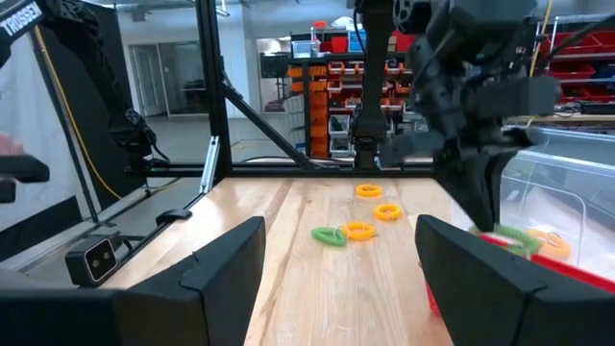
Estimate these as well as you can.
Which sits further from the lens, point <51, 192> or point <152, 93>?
point <152, 93>
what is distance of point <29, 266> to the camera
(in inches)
approximately 77.9 inches
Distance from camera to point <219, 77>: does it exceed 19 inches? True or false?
true
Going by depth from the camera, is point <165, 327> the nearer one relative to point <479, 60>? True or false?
true
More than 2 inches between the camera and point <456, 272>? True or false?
true
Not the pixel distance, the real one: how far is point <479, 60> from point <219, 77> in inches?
approximately 22.9 inches
